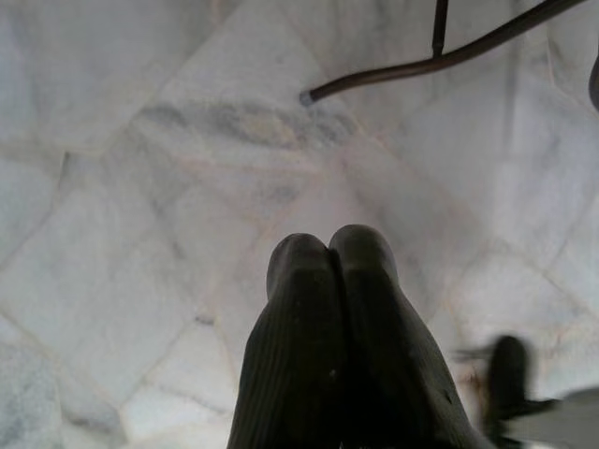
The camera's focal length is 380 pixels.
[request] Please tell me the depth of the spot at pixel (42, 344) as seen from the camera.
A) 64 cm B) 134 cm
[reply] A) 64 cm
[request] Find the distance between the spot at pixel (219, 311) and the camera.
A) 117 cm B) 65 cm
[reply] B) 65 cm
[request] Please identify which of the spot at pixel (277, 256) and the spot at pixel (517, 234) is nearest the camera.
A) the spot at pixel (517, 234) B) the spot at pixel (277, 256)
[reply] B) the spot at pixel (277, 256)
[request] depth from camera for the spot at pixel (160, 44)
A) 73 cm B) 127 cm
[reply] A) 73 cm
[request] What is the distance between the camera and the spot at pixel (62, 299)?
A) 34 cm B) 17 cm C) 65 cm
[reply] C) 65 cm
[request] In this photo, does the spot at pixel (507, 297) lie less than 27 cm from the point the shot was taken from?
A) No B) Yes
[reply] A) No
